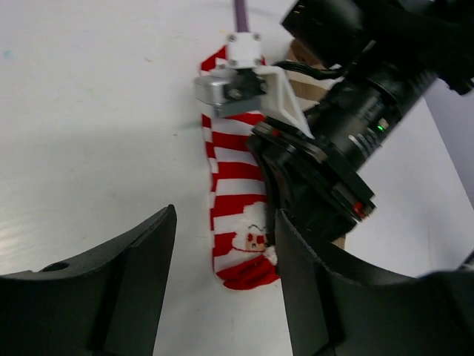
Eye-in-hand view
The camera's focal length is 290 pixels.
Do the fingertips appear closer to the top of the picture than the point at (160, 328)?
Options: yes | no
yes
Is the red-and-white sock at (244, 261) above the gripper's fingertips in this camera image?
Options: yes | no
no
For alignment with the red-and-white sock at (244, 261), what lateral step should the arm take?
13 mm to the right.
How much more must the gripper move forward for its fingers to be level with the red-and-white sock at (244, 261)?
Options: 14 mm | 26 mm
26 mm
